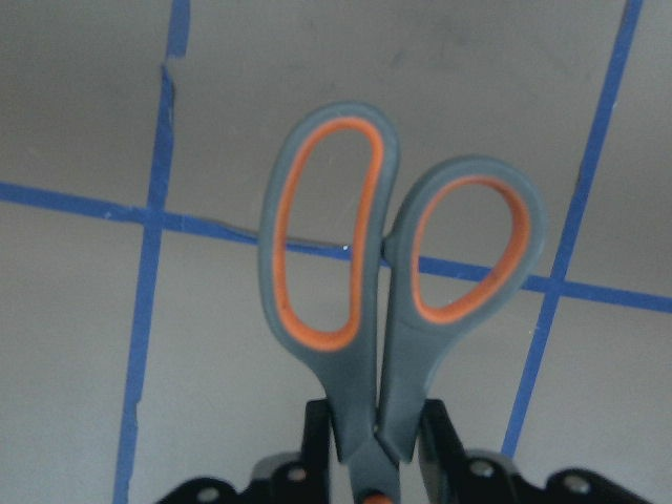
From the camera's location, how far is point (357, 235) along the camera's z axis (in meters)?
0.14

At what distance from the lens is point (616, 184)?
0.29 metres

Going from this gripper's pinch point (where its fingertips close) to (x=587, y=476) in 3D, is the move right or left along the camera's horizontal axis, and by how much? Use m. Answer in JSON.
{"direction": "right", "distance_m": 0.042}

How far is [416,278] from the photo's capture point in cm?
13.8

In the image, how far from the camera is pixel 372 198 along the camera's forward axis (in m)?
0.14

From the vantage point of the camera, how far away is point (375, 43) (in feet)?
0.85

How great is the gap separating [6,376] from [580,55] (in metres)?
0.37

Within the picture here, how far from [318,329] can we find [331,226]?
6.2 centimetres

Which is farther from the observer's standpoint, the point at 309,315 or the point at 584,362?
the point at 584,362

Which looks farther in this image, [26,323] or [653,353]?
[653,353]

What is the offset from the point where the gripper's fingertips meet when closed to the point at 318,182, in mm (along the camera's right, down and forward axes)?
(-22, -98, 110)

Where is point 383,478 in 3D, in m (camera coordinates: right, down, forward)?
(0.014, 0.067, 0.146)

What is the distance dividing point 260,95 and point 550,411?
26.3 cm

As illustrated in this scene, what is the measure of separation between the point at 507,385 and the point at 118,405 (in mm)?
237

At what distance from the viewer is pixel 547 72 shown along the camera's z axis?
0.27 metres

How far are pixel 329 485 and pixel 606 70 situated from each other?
0.888 ft

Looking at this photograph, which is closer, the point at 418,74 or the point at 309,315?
the point at 418,74

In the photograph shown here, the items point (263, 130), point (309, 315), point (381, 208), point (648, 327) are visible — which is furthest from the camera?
point (648, 327)

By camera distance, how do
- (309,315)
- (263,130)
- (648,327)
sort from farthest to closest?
(648,327), (309,315), (263,130)

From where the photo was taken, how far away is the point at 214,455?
0.30 meters

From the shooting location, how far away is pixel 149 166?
0.26 m

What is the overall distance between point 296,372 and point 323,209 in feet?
0.32

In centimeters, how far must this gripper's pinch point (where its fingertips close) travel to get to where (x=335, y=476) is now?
7.5

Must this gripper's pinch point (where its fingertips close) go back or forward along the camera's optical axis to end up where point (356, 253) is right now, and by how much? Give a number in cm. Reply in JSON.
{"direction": "back", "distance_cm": 1.9}

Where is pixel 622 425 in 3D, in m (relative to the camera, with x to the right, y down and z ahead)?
(0.189, 0.114, 0.321)

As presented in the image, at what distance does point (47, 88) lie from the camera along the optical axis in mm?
248

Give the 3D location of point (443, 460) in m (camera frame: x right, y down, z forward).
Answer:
(0.027, 0.051, 0.121)
